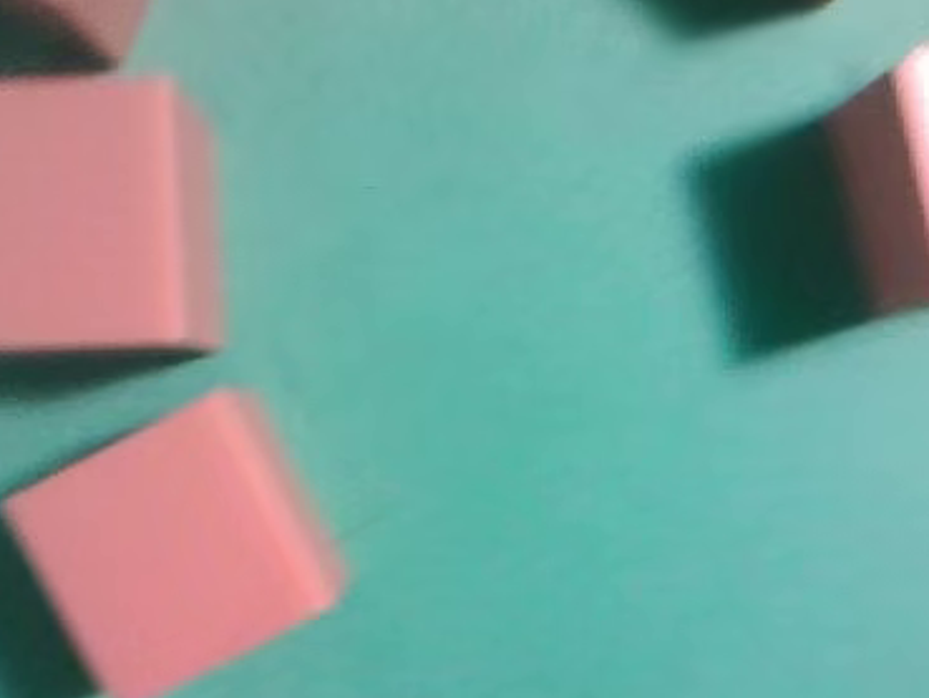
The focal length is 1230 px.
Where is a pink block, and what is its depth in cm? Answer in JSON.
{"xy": [69, 233], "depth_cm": 14.5}
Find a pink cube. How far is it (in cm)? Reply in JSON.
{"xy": [174, 548], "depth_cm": 15.0}
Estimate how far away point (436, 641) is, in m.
0.183
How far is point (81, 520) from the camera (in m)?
0.149
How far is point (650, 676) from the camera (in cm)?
18.6
